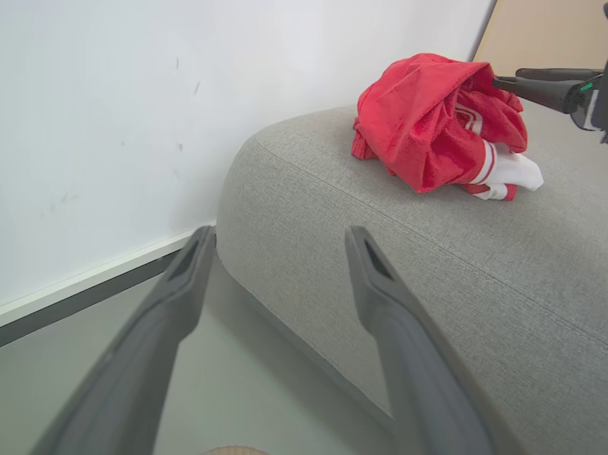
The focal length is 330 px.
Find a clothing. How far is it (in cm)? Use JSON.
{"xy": [426, 123], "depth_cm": 31.4}
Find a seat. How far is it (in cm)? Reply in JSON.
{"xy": [453, 286], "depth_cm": 30.5}
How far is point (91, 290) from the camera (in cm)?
53.0
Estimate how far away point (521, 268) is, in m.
0.29
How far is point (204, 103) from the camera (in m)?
0.52
